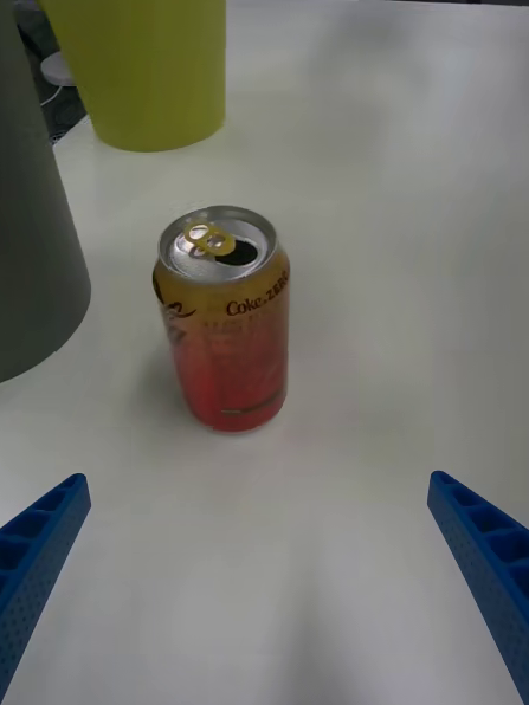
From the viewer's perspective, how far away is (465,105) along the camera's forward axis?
56.3cm

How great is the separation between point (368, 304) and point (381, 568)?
19.1 centimetres

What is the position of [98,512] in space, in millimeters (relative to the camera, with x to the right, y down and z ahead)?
(-93, 90, 260)

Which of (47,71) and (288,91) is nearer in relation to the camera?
(288,91)

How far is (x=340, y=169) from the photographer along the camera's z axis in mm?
479

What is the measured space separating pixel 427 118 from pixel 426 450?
1.433 feet

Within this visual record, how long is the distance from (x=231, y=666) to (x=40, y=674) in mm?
89

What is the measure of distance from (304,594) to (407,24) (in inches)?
33.67

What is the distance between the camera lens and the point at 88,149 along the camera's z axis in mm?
521

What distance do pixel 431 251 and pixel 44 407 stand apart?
0.325 m

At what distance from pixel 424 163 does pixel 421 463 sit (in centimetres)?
34.3

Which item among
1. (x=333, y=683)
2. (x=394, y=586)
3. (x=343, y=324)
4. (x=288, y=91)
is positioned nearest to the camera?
(x=333, y=683)

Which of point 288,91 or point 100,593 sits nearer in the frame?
point 100,593

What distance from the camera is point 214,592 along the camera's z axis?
23.3 cm

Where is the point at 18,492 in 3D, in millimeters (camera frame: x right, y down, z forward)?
(-144, 82, 269)

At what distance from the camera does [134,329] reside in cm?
34.6

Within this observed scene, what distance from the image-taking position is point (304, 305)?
35.7 centimetres

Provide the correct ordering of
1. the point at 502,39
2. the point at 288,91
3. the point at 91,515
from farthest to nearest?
the point at 502,39 → the point at 288,91 → the point at 91,515

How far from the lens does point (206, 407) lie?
10.44 inches

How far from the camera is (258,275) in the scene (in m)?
0.203

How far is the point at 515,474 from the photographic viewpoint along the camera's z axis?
10.58 inches

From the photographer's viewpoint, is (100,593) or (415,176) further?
(415,176)

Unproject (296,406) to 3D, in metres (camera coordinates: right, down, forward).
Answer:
(0.021, 0.035, 0.301)
